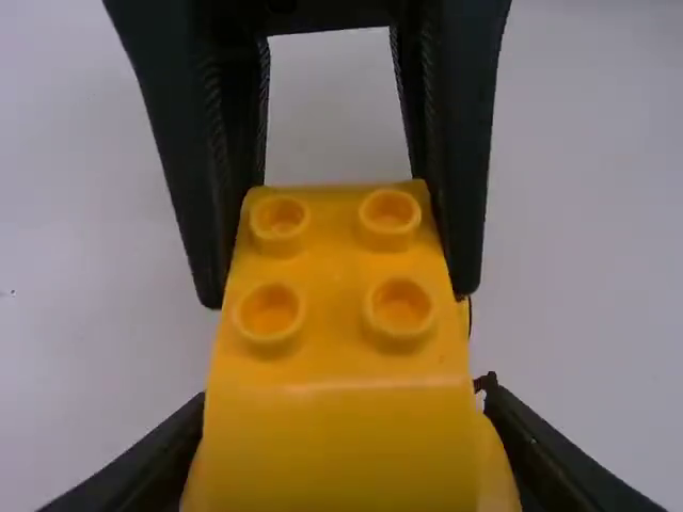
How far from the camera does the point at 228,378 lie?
52mm

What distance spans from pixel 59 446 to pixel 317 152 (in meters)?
0.128

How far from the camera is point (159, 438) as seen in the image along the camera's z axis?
0.070 meters

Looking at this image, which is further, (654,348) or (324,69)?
(324,69)

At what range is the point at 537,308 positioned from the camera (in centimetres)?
12.4

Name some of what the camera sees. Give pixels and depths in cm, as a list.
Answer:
- yellow blocks (331, 437): 4.9 cm

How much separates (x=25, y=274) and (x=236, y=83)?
4.11 inches

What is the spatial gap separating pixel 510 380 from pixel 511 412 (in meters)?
0.035

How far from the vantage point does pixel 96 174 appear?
165mm

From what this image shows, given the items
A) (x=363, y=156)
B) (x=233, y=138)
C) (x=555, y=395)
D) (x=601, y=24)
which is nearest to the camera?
(x=233, y=138)

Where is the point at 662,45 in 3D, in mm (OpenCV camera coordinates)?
(166, -115, 221)

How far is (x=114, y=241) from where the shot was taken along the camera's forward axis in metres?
0.143

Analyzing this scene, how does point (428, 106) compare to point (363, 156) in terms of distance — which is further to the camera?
point (363, 156)

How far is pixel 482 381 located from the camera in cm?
11.0

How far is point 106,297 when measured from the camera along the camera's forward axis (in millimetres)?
130

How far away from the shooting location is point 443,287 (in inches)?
2.32

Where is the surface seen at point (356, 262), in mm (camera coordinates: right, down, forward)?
(1, 0, 62)

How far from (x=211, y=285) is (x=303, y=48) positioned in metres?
0.201
